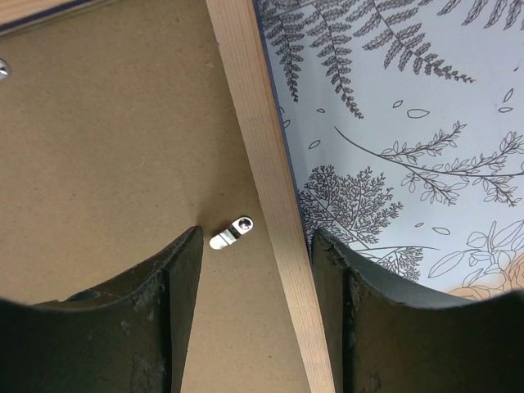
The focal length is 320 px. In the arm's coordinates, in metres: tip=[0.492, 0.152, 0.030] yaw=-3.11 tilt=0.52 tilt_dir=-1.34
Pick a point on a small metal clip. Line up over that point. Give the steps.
Small metal clip: at (242, 225)
Going straight down, the gripper lands at: (257, 228)
Error right in the image ≈ -0.007 m
Error up in the image ≈ 0.002 m
Image right, in the arm's axes = (cos(yaw), sin(yaw)) = (cos(-3.11), sin(-3.11)) = (-1.000, -0.032)
Image up, in the arm's axes = (-sin(yaw), cos(yaw)) = (0.032, -1.000)
Move = error right × image right + error up × image up = -0.007 × (-1.000, -0.032) + 0.002 × (0.032, -1.000) = (0.007, -0.002) m
New position = tip + move = (0.492, 0.152) + (0.007, -0.002) = (0.499, 0.150) m
Distance to move = √(0.007² + (-0.002)²) = 0.007 m
Lined up before moving (within 0.02 m)? 0.007 < 0.02, so yes
